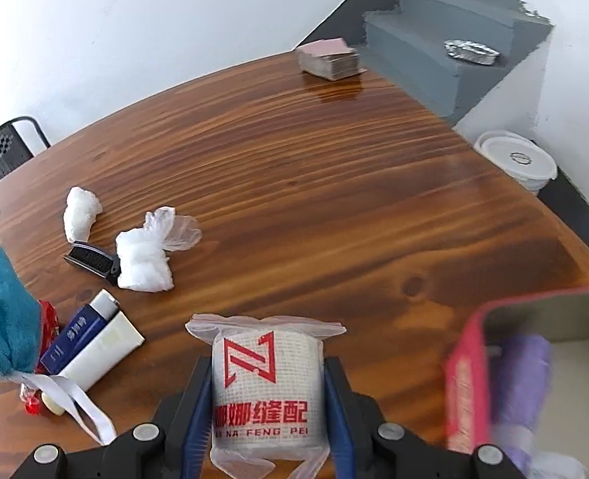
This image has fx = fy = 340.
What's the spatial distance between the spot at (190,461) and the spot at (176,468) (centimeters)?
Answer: roughly 0.6 centimeters
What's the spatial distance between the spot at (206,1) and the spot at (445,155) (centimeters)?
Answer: roughly 165.4 centimeters
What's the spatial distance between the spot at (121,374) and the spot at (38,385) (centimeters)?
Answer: roughly 11.8 centimeters
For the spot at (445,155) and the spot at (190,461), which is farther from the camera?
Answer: the spot at (445,155)
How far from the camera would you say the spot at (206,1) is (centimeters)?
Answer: roughly 139.6 centimeters
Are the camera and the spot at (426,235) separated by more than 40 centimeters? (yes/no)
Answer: no
